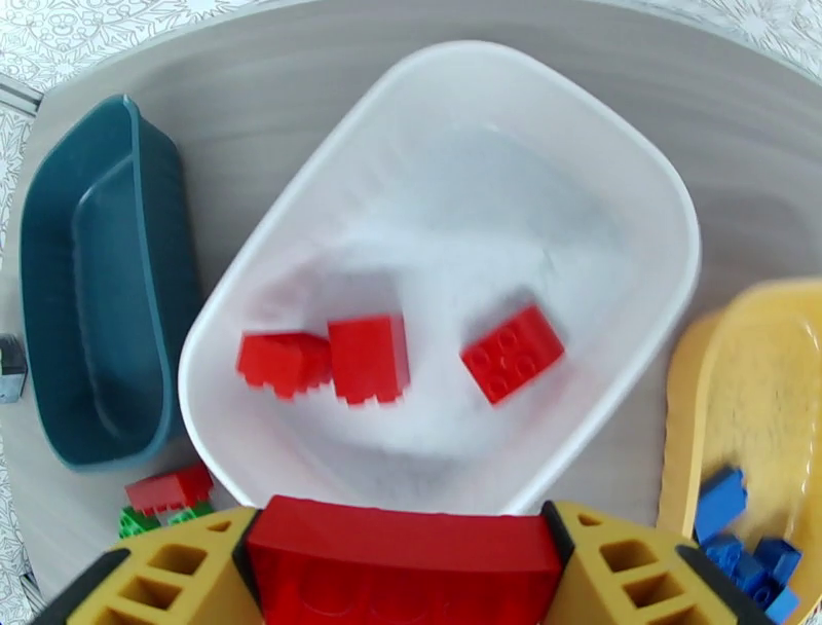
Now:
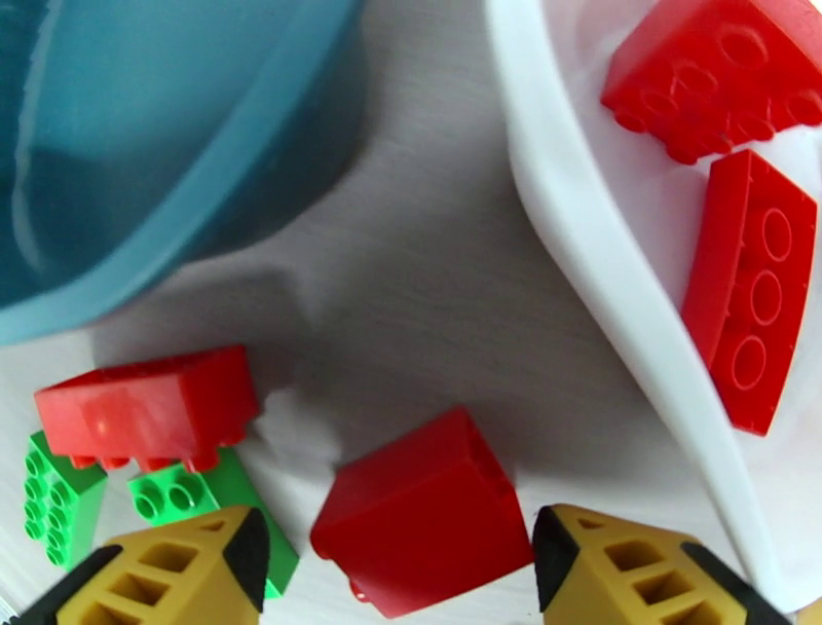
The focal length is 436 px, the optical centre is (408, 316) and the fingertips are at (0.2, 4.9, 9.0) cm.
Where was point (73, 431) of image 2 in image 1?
[142, 500]
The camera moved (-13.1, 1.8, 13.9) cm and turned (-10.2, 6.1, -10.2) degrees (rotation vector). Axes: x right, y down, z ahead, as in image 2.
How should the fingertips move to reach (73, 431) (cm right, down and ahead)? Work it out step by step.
Same point in image 1: (142, 500)
Lens distortion: too large to triangulate
Estimated depth: about 8.3 cm
Right of the camera: about -8.8 cm
Down from the camera: about 3.0 cm
From the fingertips = (right, down, depth) - fingertips = (-8.8, 3.0, 8.3) - (0.2, 4.9, 9.0) = (-9.0, -1.9, -0.7) cm
Between the fingers? no
